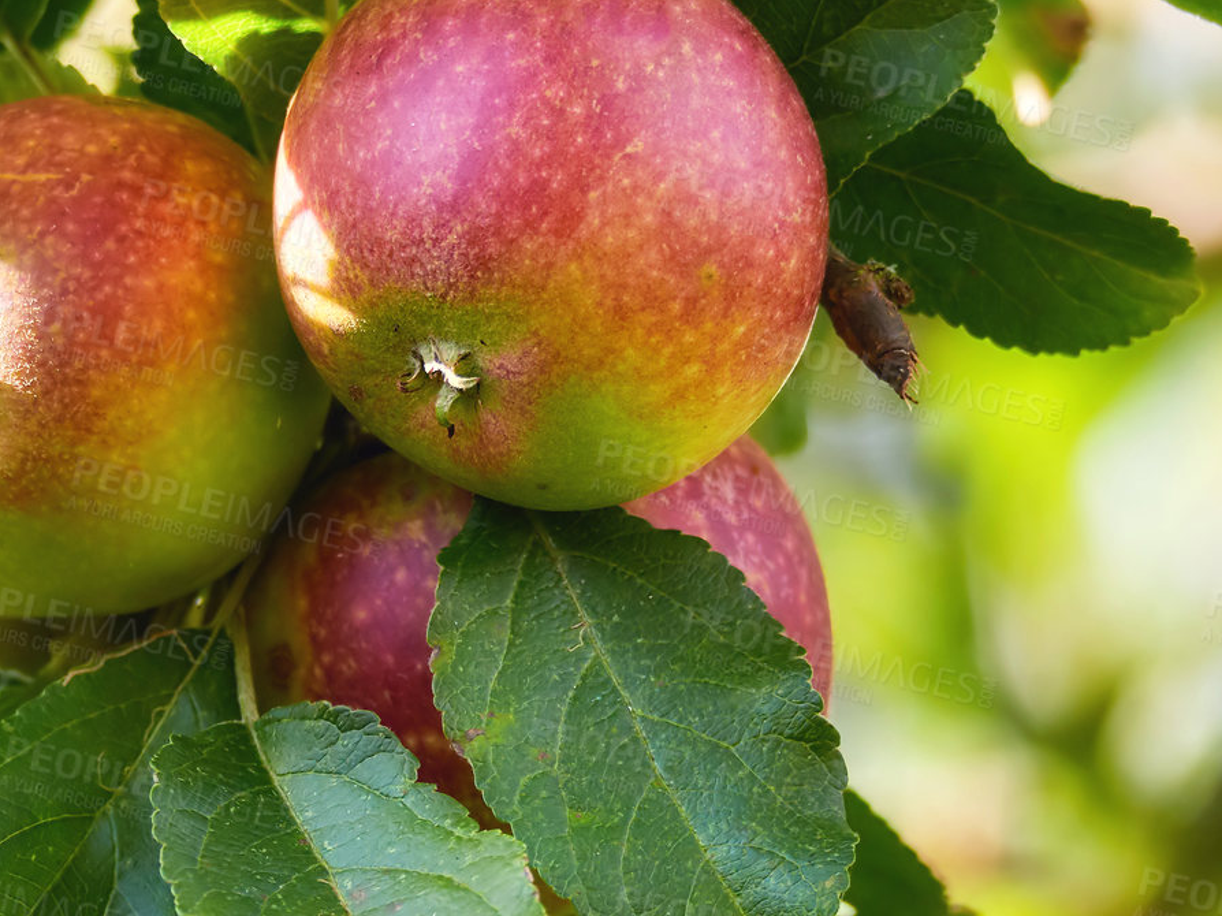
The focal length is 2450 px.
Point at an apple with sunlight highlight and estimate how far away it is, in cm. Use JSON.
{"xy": [551, 219], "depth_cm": 27.5}
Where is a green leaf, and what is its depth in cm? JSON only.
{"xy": [654, 753], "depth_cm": 29.0}
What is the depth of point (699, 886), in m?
0.284
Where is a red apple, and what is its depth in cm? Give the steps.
Position in the image: (388, 584)
Opposite edges: (252, 620), (808, 536)
Apparent size = √((808 − 252)² + (620 − 536)²) = 562 px
Physical size ≈ 7.2 cm
Distance = focal length × physical size / apparent size = 2450 × 7.2 / 562 = 31.4 cm
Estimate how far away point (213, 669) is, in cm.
31.6
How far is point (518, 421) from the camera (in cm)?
28.2
